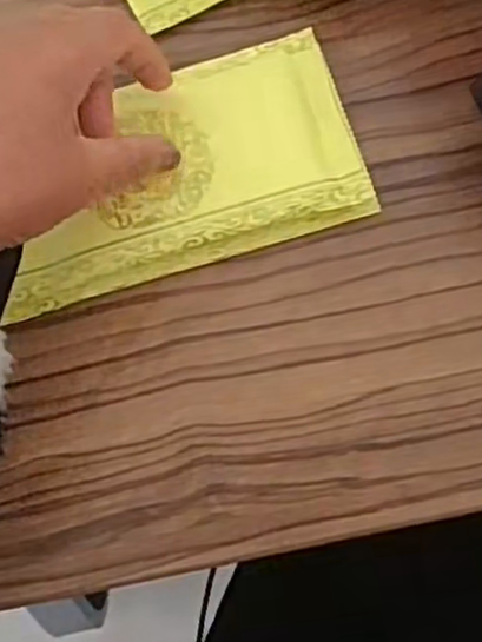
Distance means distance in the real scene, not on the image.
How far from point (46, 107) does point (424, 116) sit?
0.609ft

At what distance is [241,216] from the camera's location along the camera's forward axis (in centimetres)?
35.1

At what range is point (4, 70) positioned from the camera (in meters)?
0.274

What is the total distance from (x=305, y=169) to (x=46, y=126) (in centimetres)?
12.2

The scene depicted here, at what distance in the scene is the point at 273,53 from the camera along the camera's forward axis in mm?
367

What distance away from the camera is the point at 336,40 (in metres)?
0.390

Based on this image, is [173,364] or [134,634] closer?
[173,364]

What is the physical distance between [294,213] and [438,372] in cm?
8.9

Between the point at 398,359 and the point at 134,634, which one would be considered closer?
the point at 398,359

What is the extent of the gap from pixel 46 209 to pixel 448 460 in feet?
0.602

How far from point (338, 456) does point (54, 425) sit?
0.116 meters

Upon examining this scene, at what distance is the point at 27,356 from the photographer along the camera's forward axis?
35.5cm

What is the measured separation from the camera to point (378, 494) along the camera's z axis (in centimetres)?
33.5

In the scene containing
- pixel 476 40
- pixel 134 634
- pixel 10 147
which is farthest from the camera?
pixel 134 634

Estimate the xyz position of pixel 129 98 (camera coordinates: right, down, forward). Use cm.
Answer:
(-5.1, -10.1, 36.7)

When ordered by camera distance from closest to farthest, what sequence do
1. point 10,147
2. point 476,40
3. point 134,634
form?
point 10,147 → point 476,40 → point 134,634

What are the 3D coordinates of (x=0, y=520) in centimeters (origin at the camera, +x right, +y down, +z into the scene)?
(-9.4, 7.7, 33.2)

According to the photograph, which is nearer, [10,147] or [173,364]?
[10,147]

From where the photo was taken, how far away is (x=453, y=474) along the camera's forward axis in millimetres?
335

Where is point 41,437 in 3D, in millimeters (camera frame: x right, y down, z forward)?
(-82, 47, 345)

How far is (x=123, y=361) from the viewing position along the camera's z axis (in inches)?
14.04

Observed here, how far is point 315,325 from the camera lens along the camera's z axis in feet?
1.156

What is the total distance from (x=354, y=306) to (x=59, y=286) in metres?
0.127
